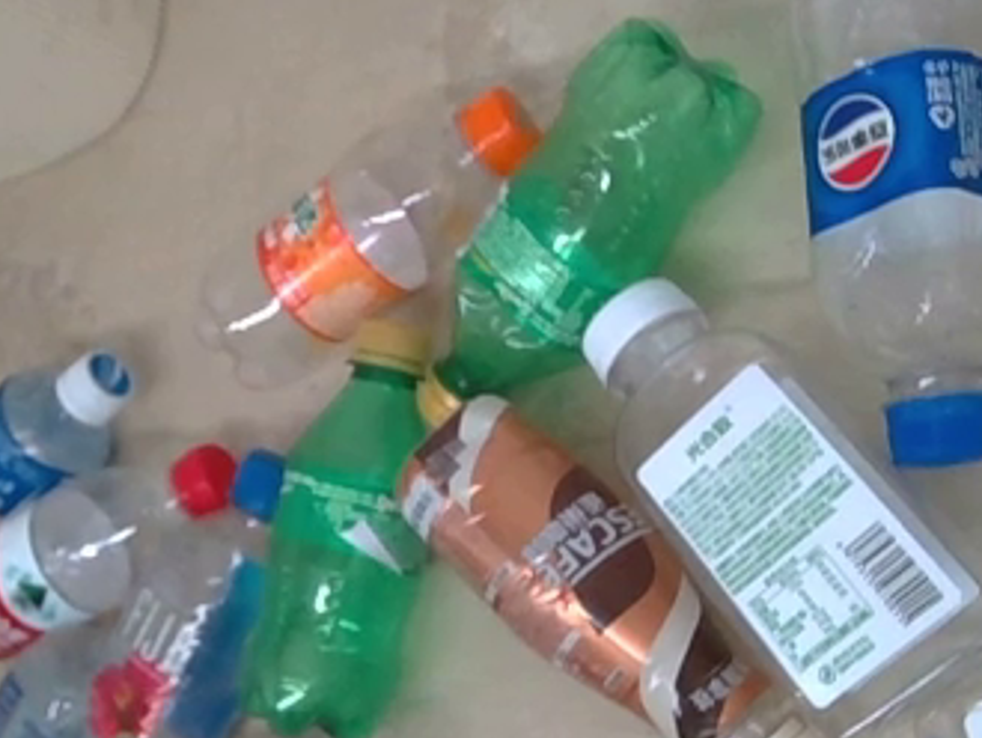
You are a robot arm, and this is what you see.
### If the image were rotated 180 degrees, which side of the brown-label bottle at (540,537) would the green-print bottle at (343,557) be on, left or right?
Right.

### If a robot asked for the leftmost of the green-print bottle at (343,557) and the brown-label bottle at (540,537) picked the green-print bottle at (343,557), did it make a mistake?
No.

